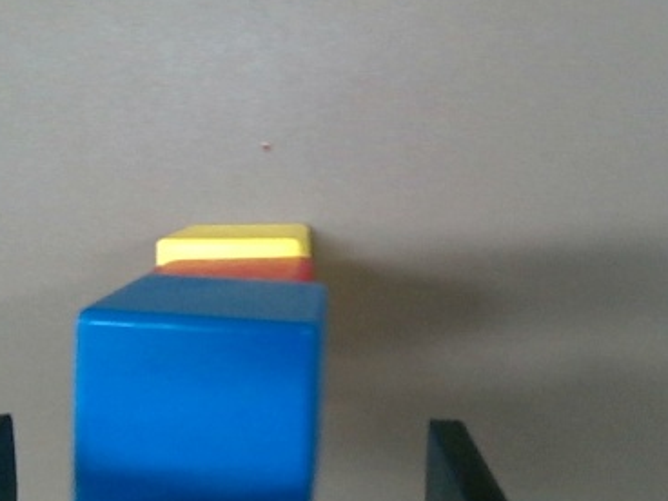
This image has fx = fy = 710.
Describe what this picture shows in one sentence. A large blue block sits in front of red and yellow blocks on a plain grey surface, with the dark tips of a gripper at the bottom of the view.
What's the straight distance from the blue block at pixel <202, 409> over to pixel <137, 320>? 2.2 cm
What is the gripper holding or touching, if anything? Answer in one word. Nothing
Which is farther away in this picture, pixel <158, 284> or the blue block at pixel <202, 409>? pixel <158, 284>
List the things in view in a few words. Blue, red and yellow blocks, dark gripper fingers, grey surface
Figure out whether pixel <137, 320> or pixel <42, 376> is nearer the camera. pixel <137, 320>
